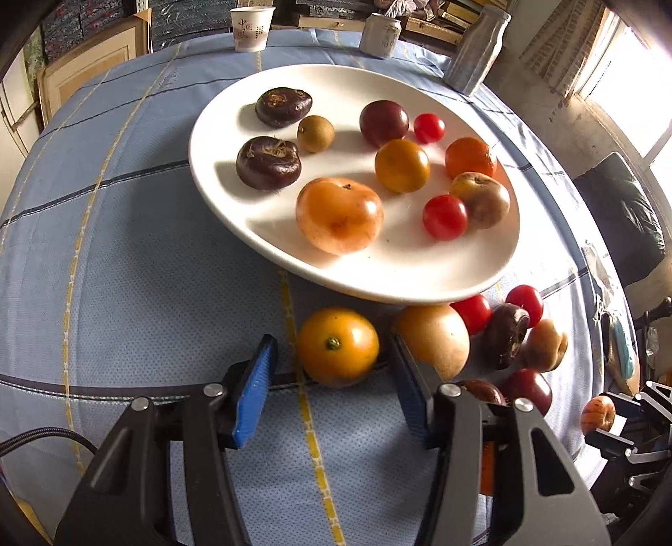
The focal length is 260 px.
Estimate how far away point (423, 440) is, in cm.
6.3
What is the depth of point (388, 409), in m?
0.12
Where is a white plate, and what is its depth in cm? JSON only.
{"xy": [404, 266], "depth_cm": 14.6}
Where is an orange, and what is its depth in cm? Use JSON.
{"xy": [337, 342], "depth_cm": 9.7}
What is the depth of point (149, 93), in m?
0.20
